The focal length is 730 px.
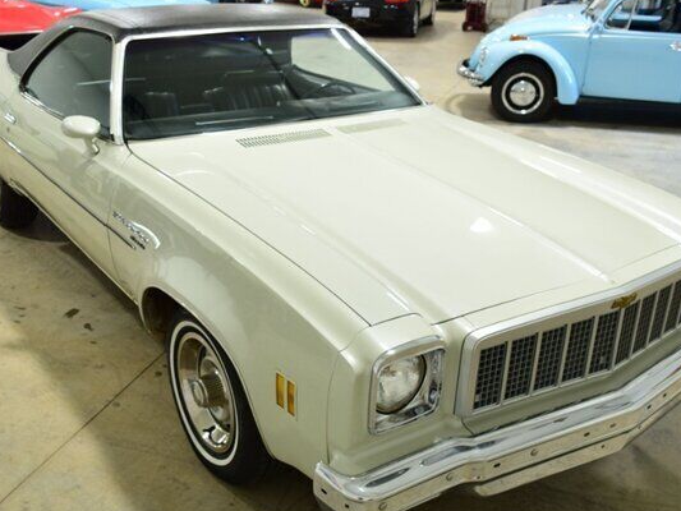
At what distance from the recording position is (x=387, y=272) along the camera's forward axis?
2066mm

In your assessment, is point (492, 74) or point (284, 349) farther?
point (492, 74)

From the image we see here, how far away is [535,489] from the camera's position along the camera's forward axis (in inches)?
102

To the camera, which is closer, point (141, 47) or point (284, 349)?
point (284, 349)

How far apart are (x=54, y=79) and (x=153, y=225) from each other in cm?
147

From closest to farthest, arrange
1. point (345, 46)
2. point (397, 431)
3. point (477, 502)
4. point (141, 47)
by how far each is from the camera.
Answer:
point (397, 431)
point (477, 502)
point (141, 47)
point (345, 46)

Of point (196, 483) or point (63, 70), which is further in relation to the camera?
point (63, 70)

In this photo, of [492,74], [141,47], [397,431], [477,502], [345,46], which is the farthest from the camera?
[492,74]

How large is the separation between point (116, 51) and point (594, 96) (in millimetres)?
5772

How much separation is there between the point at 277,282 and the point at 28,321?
81.0 inches

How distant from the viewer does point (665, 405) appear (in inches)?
90.1

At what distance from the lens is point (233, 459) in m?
2.39

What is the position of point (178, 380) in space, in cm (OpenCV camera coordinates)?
(-59, 45, 265)

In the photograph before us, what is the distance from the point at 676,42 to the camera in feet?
23.2

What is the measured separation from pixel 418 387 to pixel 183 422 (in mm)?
1127

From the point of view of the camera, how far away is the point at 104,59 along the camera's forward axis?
3.22 meters

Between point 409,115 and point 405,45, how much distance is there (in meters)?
9.43

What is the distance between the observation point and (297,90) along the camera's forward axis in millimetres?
3406

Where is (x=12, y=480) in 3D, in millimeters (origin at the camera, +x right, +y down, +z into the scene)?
(-1146, 787, 2528)

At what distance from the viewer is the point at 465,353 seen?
187cm

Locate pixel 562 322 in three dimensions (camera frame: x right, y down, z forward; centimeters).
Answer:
(60, 18, 201)

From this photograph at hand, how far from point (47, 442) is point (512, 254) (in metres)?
1.83

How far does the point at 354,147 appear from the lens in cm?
297
